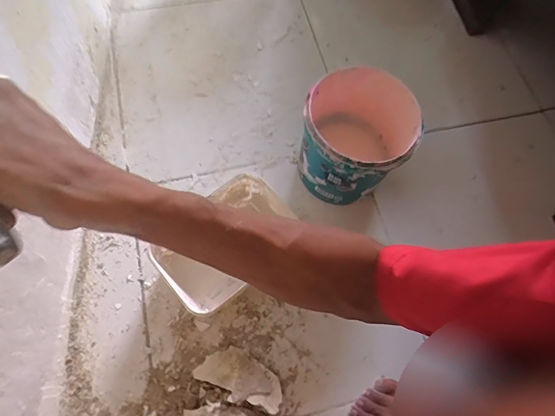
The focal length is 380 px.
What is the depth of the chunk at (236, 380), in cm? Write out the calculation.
Endpoints: (205, 357), (279, 407)
Real size ≈ 12.2 cm
Size in the image = √((279 − 205)² + (407 − 357)²) = 89 px
Distance = focal length × real size ÷ size in the image = 380 × 12.2 ÷ 89 = 52.1 cm
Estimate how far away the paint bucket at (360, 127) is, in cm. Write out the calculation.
Endpoints: (349, 67), (349, 204)
Real size ≈ 21.1 cm
Size in the image = 204 − 67 = 137 px
Distance = focal length × real size ÷ size in the image = 380 × 21.1 ÷ 137 = 58.5 cm
